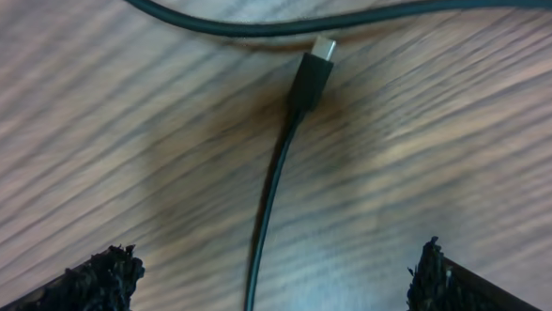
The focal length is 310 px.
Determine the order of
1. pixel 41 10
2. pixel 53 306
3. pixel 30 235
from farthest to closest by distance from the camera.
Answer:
1. pixel 30 235
2. pixel 41 10
3. pixel 53 306

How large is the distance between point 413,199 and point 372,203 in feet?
0.061

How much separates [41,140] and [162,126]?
2.09 inches

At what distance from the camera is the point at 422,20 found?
0.117 metres

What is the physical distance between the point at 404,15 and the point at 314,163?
6.8 cm

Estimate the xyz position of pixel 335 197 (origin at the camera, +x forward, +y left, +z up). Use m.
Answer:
(0.136, -0.027, -0.019)

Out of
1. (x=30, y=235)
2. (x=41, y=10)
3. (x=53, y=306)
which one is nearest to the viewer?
(x=53, y=306)

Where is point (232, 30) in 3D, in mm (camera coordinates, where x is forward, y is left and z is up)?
(118, 17, 49)

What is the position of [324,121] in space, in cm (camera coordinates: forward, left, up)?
(12.7, -2.0, 1.4)

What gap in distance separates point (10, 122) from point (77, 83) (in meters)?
0.035

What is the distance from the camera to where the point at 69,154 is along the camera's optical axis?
0.131 m

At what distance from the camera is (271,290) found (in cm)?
14.8

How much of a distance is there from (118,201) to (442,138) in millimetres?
145

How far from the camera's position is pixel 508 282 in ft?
0.480

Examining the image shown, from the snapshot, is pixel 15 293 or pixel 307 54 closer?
pixel 307 54

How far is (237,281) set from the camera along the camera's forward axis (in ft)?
0.481

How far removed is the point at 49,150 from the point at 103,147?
0.078ft

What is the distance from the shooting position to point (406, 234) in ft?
0.460

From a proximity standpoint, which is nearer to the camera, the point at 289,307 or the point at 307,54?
the point at 307,54

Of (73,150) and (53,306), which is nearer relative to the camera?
(53,306)

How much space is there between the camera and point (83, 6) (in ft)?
0.383

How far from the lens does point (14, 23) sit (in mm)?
118

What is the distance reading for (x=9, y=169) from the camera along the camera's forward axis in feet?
0.436
